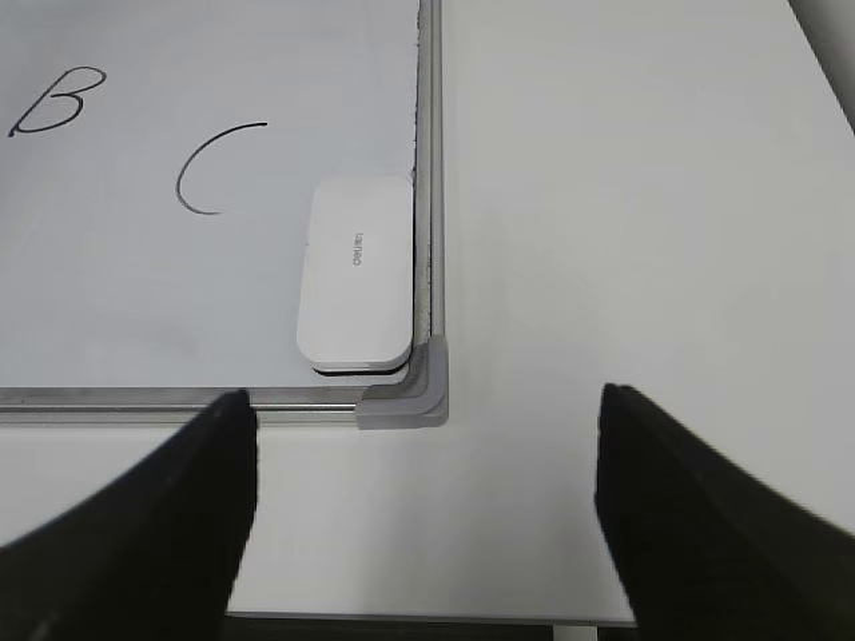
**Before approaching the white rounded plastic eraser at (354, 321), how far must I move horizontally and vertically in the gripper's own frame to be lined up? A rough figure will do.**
Aligning the claw with the white rounded plastic eraser at (354, 321) in the tool frame takes 1 in left and 3 in down.

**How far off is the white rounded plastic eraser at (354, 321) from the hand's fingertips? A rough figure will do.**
Right now, the white rounded plastic eraser at (354, 321) is 9 in from the gripper tips.

